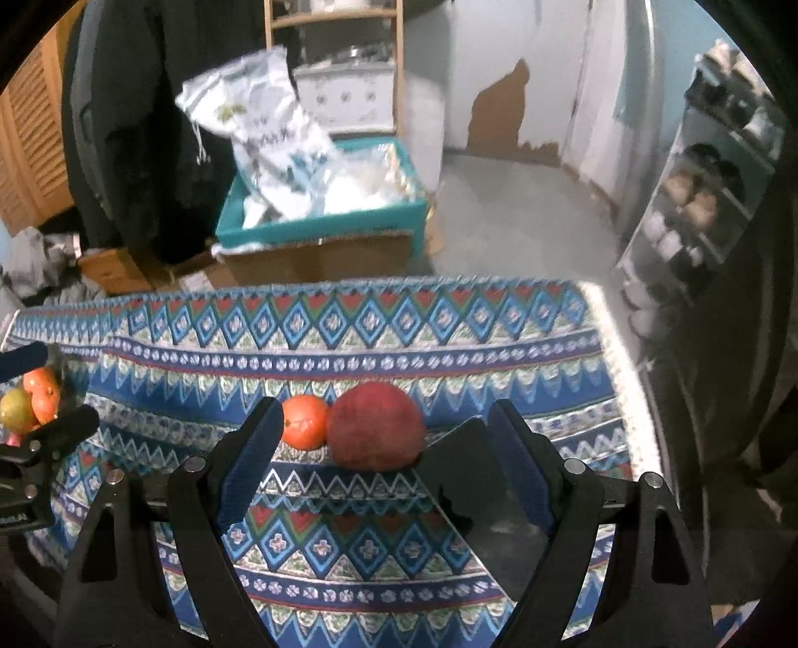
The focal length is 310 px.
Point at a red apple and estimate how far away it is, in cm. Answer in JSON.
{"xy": [375, 423], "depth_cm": 19.0}
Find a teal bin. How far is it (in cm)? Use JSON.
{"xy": [408, 217], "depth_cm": 47.0}
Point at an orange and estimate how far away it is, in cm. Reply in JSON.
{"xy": [305, 414], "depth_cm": 21.8}
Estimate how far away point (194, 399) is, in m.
0.258
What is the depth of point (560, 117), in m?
1.169
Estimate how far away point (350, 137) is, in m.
0.617
